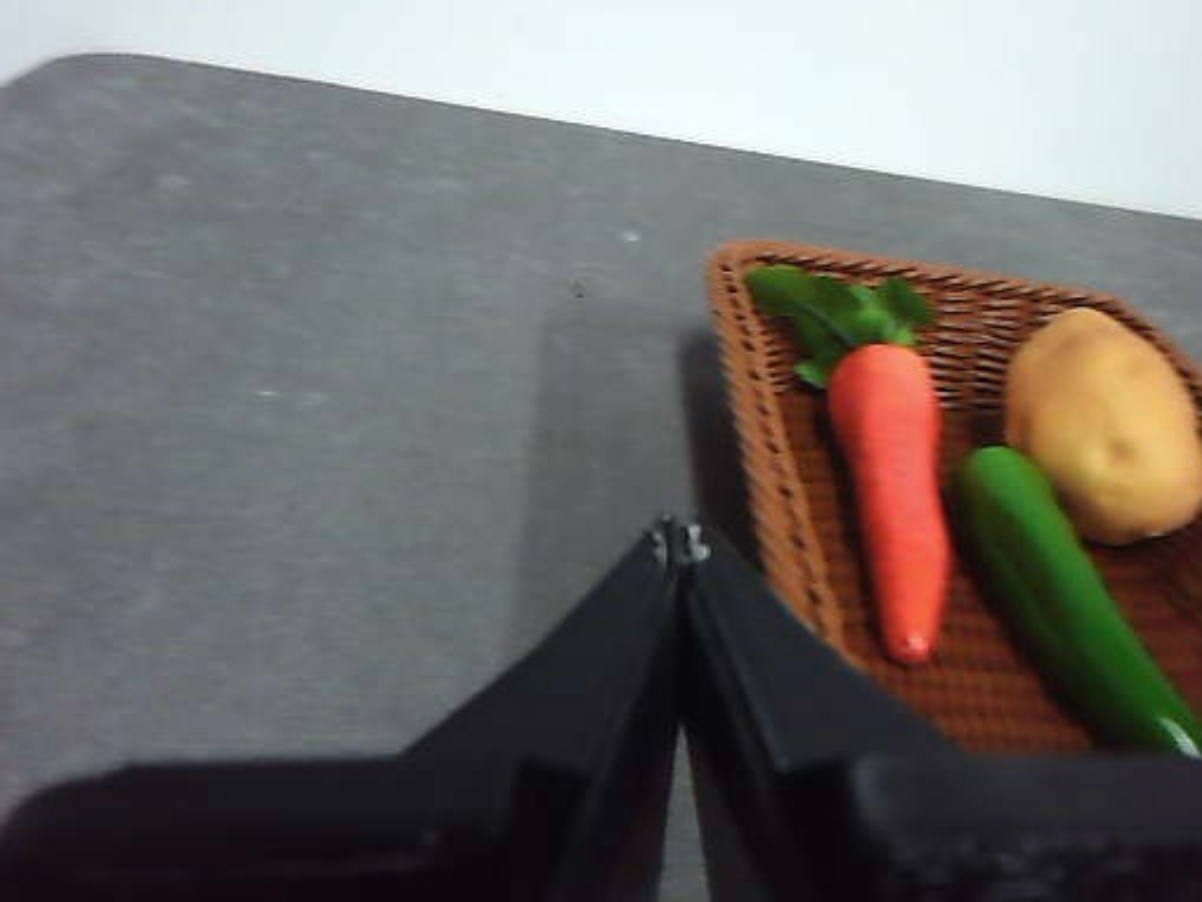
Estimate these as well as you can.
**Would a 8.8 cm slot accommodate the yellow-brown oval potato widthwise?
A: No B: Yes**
B

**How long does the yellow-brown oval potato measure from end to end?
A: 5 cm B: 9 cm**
B

